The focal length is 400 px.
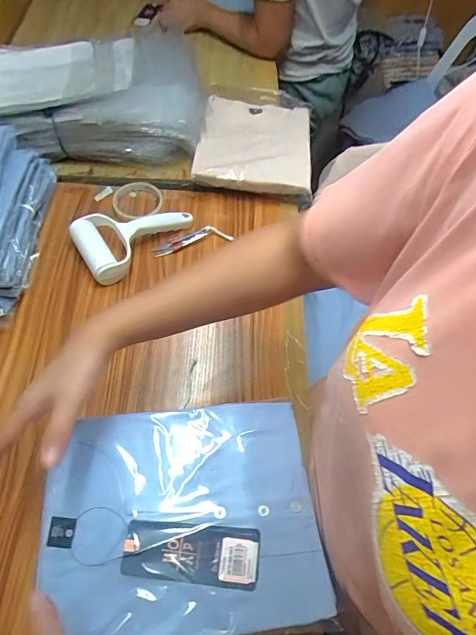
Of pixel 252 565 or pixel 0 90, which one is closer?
pixel 252 565

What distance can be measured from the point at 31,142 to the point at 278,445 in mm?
666

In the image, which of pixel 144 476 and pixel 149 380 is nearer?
pixel 144 476

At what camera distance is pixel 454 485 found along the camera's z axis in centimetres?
18.7

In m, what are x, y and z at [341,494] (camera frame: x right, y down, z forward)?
(0.085, 0.145, 0.314)

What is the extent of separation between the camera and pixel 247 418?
0.414 meters

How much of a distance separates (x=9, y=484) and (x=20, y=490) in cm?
1.4

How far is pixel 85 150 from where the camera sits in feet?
2.459

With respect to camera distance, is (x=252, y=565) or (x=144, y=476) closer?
(x=252, y=565)

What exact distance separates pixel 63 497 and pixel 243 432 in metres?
0.183

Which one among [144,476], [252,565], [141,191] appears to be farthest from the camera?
[141,191]

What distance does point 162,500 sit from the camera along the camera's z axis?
35.7 centimetres

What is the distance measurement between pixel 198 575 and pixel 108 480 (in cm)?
12.0

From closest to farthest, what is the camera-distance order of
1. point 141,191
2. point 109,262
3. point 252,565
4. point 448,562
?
1. point 448,562
2. point 252,565
3. point 109,262
4. point 141,191

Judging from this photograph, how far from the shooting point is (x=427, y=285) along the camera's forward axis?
0.763 feet

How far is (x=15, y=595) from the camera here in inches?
15.39

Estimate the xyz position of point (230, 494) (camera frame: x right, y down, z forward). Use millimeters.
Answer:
(-8, 170, 366)

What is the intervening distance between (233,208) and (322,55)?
0.637m

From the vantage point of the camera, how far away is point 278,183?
725 mm

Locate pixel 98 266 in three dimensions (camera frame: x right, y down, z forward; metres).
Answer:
(-0.208, -0.072, 0.605)

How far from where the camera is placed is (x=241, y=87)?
98.8cm

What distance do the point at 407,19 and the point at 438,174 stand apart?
2.248m

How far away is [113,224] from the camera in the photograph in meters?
0.658
